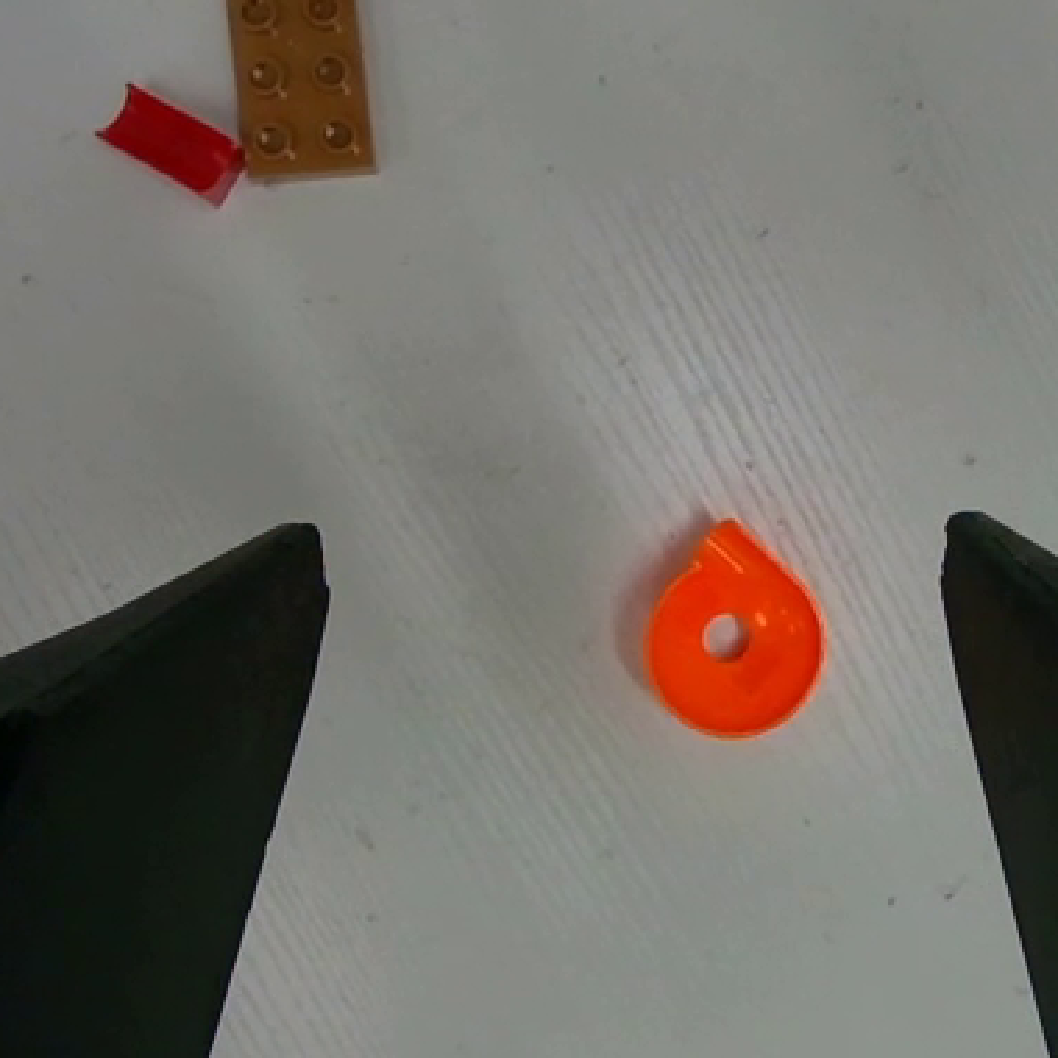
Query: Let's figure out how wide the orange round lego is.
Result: 4.6 cm
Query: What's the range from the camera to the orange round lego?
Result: 28.8 cm
